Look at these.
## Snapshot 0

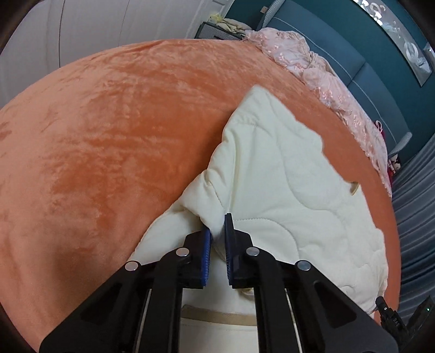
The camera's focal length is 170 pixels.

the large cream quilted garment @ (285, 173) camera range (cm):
19.0
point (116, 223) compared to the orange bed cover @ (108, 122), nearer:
point (116, 223)
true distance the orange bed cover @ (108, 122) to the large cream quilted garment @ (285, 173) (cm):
21.2
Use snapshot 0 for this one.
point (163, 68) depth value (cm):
24.0
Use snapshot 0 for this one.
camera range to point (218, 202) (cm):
11.9
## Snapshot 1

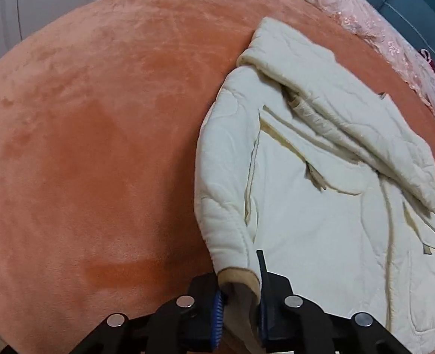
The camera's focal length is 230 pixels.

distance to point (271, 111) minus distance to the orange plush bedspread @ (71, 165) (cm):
7.7
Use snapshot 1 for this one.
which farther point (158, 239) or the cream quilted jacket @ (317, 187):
cream quilted jacket @ (317, 187)
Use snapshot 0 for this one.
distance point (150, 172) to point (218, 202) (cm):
7.0
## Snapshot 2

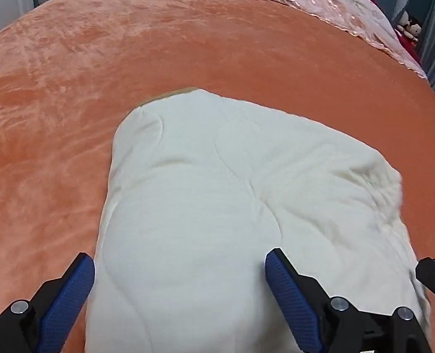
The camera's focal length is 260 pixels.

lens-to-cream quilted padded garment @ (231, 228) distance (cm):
13.1
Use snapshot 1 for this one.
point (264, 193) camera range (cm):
18.6
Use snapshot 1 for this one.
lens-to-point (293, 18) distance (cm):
56.3
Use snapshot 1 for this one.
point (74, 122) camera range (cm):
17.5
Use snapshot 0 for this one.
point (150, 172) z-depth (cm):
14.4
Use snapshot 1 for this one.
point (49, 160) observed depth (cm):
15.2
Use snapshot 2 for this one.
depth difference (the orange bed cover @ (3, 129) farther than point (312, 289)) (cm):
12.9
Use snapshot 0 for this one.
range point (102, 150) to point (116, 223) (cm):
7.2
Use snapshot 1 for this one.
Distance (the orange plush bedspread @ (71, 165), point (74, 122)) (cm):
4.5
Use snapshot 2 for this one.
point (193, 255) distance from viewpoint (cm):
11.6
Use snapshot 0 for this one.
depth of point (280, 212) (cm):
15.9
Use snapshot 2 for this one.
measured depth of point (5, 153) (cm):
19.9
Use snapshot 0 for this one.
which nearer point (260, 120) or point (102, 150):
point (102, 150)
